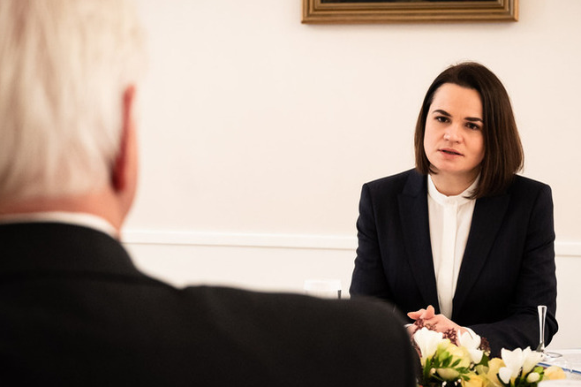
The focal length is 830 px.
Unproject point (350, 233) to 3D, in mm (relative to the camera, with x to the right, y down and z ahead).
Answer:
(309, 205, 4238)

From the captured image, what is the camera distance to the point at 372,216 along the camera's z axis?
2975 mm

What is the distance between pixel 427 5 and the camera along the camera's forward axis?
160 inches

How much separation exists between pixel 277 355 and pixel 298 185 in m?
3.55

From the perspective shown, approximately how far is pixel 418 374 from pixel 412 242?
4.00 feet

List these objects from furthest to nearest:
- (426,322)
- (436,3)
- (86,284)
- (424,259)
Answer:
(436,3)
(424,259)
(426,322)
(86,284)

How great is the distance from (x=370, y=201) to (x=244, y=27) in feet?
5.63

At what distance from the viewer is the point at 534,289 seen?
2.69 meters

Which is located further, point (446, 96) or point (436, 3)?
point (436, 3)

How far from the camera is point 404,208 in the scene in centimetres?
294

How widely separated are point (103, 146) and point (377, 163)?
348 cm

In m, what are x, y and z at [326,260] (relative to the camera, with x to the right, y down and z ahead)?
(0.18, 0.34, 4.23)

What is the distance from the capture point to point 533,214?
2803mm

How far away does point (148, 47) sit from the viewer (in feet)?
2.98

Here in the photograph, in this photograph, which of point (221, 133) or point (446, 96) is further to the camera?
point (221, 133)

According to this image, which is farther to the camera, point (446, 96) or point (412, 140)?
point (412, 140)

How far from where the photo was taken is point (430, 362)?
5.43 ft

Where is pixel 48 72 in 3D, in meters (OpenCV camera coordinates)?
(-0.22, -0.11, 0.77)

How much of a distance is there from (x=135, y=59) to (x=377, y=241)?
2175 mm

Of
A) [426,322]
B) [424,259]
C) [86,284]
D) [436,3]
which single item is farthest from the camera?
[436,3]

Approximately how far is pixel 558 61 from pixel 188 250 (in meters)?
2.11

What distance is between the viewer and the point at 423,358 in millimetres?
1686

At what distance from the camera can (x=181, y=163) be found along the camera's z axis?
4.44 m
